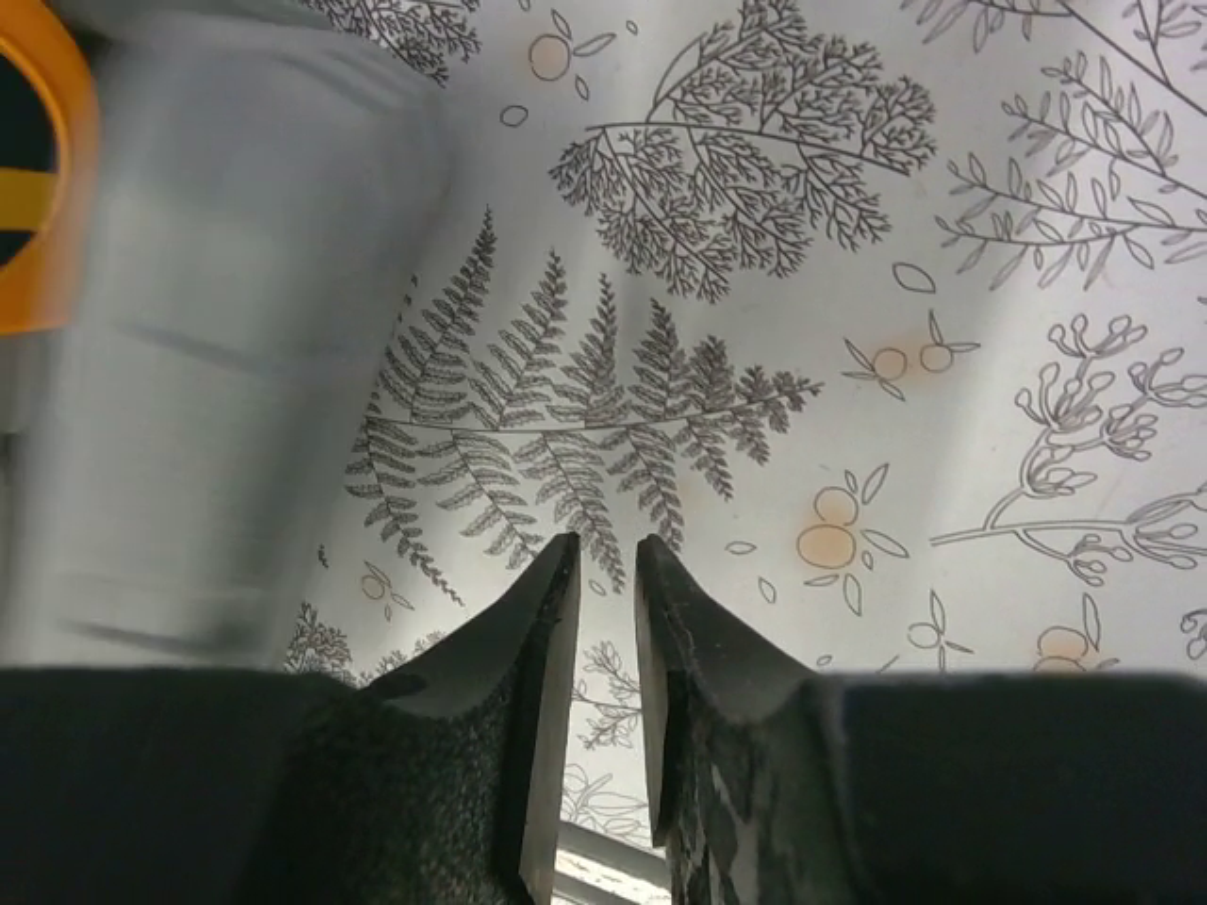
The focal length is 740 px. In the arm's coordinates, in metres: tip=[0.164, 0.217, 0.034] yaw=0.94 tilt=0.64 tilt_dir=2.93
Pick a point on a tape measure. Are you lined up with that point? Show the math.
Tape measure: at (48, 95)
Going straight down, the gripper lands at: (645, 502)
Gap right in the image ≈ -0.106 m
Gap up in the image ≈ 0.089 m
Image right, in the arm's axes = (cos(yaw), sin(yaw)) = (cos(0.94), sin(0.94)) = (0.590, 0.808)
Image up, in the arm's axes = (-sin(yaw), cos(yaw)) = (-0.808, 0.590)
Move = gap right × image right + gap up × image up = -0.106 × (0.590, 0.808) + 0.089 × (-0.808, 0.590) = (-0.134, -0.033) m
Goal = tip + move = (0.164, 0.217) + (-0.134, -0.033) = (0.030, 0.184) m
Length of the move = √((-0.134)² + (-0.033)²) = 0.138 m
Lined up (within 0.02 m)? 0.138 ≥ 0.02, so no
